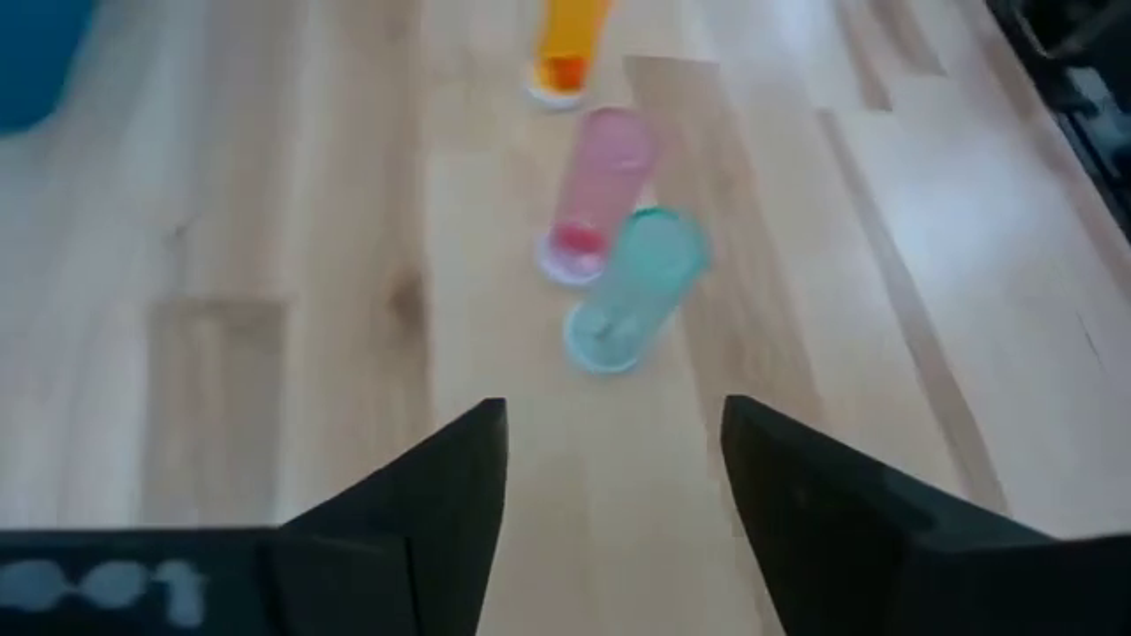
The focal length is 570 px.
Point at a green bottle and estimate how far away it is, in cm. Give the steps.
Position in the image: (635, 292)
Edges: (604, 272), (672, 314)
Size in the image = √((672 − 604)² + (314 − 272)²) = 80 px
Real size ≈ 2.1 cm
Depth = focal length × real size / size in the image = 570 × 2.1 / 80 = 15.0 cm
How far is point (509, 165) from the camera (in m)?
0.220
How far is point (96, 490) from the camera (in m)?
0.150
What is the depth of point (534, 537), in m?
0.165
